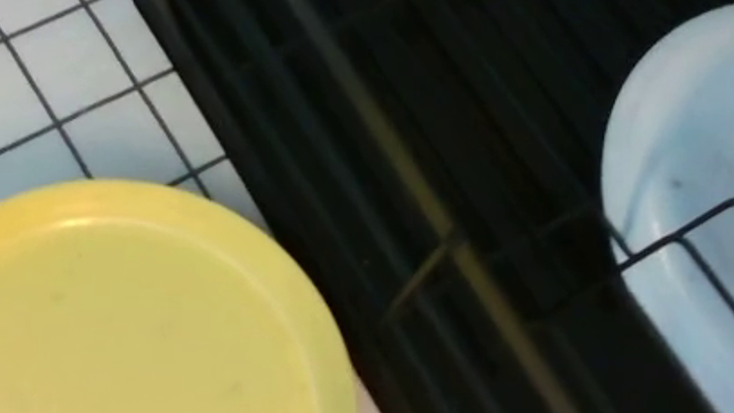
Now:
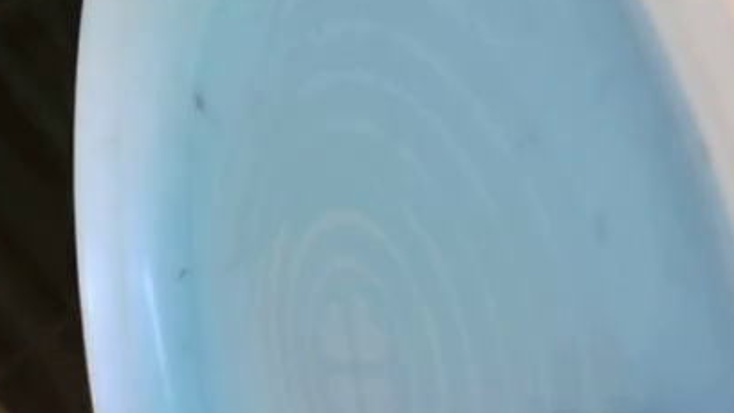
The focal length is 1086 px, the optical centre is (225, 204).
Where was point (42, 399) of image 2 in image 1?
[472, 320]
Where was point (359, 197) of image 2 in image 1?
out of view
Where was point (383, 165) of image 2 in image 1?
out of view
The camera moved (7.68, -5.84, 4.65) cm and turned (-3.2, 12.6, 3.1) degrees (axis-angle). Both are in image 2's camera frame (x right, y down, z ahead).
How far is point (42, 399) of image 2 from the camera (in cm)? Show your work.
Match in image 1: (472, 320)
Lens distortion: small
Corrected for the turn = (472, 320) rotated by (3.2, -12.6, -3.1) degrees = (233, 250)
Parallax in x = 233 - 42 = 191 px
Pixels from centre = 233 - 225 = 8 px
Depth = (focal length · move right - pixels from centre · move ahead) / parallax = (1086 · 7.68 - 8 · 4.65) / 191 = (8340.48 - 37.2) / 191 = 8303.28 / 191 = 43.5 cm
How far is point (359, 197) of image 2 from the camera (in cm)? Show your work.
Match in image 1: out of view, so can't triangulate
Estimated depth ≈ 20.4 cm
